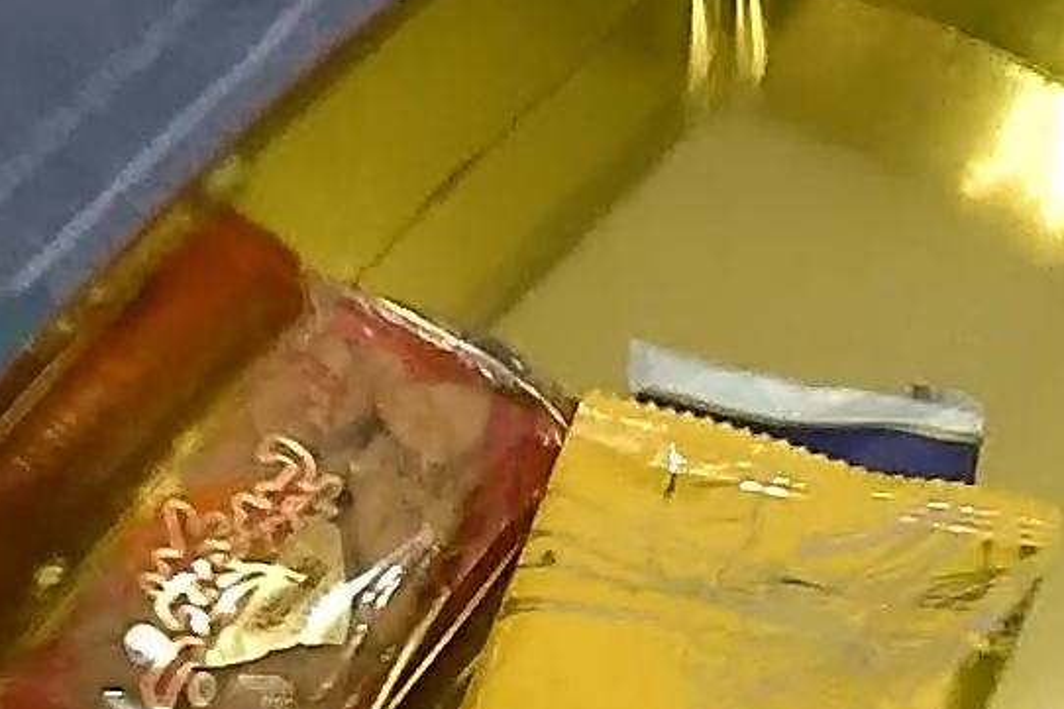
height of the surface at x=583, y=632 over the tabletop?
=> 1.3 inches
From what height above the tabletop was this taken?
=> 6.9 inches
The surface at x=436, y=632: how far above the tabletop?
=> 0.9 inches
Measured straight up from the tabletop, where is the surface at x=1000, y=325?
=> 0.0 inches
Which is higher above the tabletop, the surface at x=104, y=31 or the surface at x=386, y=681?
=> the surface at x=386, y=681
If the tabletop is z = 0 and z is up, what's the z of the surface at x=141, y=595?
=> 1.4 inches
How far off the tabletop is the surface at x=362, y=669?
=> 1.0 inches
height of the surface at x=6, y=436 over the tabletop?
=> 1.6 inches
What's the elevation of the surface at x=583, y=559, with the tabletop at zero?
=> 1.2 inches
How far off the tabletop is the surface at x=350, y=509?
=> 1.3 inches
